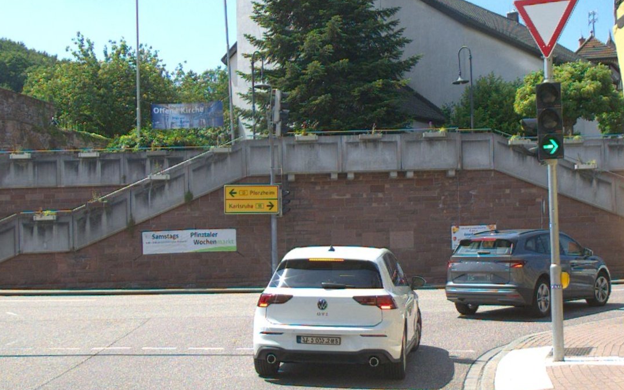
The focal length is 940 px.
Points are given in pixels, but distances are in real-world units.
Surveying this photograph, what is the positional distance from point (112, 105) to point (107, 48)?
3251 millimetres

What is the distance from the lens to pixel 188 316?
1910cm

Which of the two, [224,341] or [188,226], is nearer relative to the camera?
[224,341]

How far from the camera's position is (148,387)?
9.82m

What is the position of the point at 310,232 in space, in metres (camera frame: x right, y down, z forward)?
(-0.04, 1.34, 35.06)

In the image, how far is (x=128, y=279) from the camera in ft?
114

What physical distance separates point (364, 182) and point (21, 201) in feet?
45.5

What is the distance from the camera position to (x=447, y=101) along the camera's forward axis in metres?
50.2

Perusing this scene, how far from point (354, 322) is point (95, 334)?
709 centimetres

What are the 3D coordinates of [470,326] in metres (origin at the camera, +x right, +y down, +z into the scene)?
(2.90, 2.29, 17.04)

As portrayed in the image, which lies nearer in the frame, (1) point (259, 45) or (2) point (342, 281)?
(2) point (342, 281)

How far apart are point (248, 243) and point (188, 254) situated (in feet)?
7.50

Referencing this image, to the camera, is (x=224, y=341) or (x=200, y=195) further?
(x=200, y=195)

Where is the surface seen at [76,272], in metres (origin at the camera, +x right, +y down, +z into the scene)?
(-8.77, 2.76, 34.87)

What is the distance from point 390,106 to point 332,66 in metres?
3.02

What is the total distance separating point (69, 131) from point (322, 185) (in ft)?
65.8

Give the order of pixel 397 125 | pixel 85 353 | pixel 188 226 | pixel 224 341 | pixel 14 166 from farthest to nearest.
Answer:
pixel 397 125, pixel 14 166, pixel 188 226, pixel 224 341, pixel 85 353

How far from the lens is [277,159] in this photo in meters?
34.8

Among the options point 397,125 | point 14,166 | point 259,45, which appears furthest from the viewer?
point 259,45

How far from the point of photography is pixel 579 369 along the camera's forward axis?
10.4 metres

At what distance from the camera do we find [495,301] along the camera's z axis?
17459 millimetres

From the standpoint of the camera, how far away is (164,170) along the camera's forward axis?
37.8 meters

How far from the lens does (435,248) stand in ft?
115
